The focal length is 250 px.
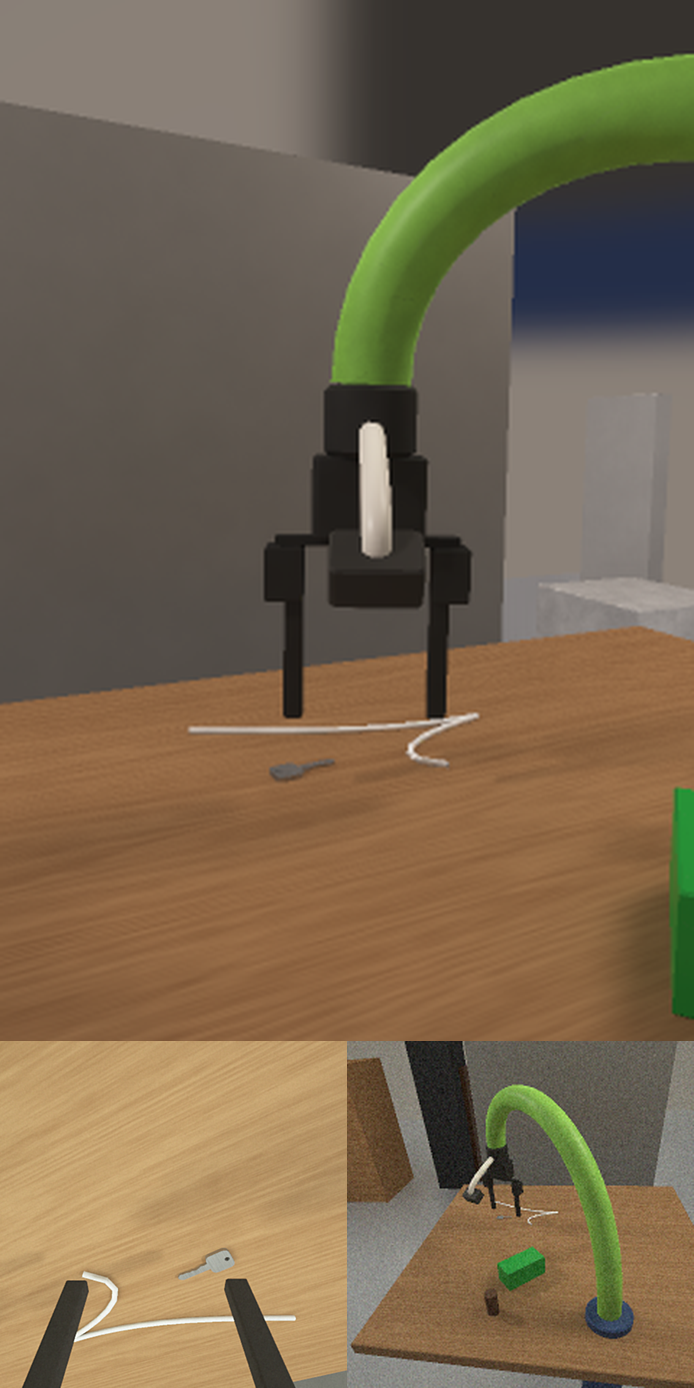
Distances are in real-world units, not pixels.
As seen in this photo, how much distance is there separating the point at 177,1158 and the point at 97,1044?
71mm

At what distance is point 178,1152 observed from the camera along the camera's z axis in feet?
0.50

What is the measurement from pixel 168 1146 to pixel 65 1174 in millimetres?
67

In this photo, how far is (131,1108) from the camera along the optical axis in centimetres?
13.7

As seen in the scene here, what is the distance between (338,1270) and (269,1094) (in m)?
0.16

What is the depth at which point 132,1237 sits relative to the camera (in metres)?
0.18

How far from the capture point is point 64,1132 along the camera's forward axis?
140 millimetres

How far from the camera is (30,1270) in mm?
193

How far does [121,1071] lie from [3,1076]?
0.06 meters

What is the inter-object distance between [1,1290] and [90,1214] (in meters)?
0.11

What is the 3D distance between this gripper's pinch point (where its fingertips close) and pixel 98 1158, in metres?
0.08

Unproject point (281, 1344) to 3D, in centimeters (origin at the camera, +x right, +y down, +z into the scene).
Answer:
(11.0, 13.3, 26.8)

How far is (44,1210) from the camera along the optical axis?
0.17m

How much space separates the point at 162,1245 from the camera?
0.19 metres

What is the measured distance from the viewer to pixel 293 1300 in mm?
232

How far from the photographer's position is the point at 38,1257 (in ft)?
0.61

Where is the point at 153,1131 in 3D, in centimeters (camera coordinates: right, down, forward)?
(-1.2, -4.8, 14.5)

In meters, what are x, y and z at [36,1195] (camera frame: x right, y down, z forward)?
(-0.091, -0.013, 0.159)

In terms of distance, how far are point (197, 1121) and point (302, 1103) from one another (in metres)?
0.06
